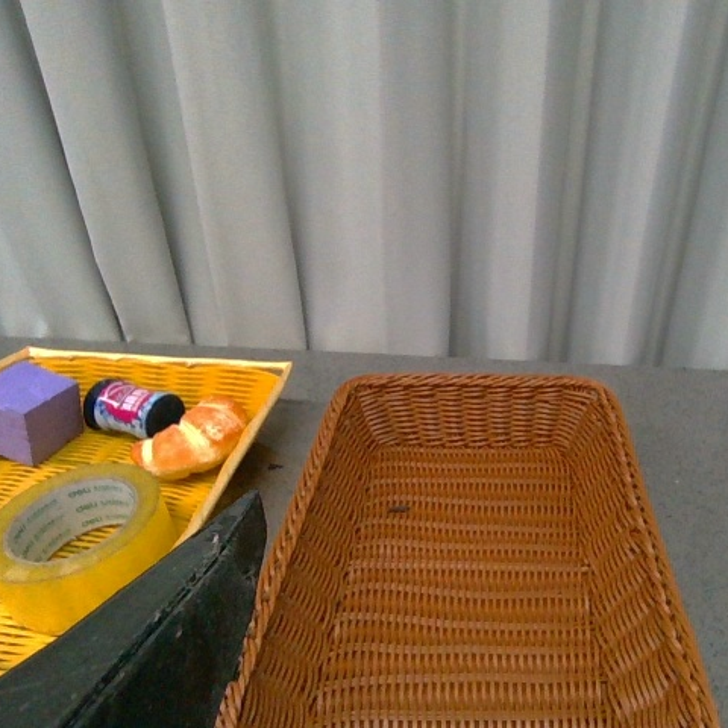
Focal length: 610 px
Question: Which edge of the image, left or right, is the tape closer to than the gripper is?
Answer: Left

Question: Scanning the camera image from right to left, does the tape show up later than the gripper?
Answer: Yes

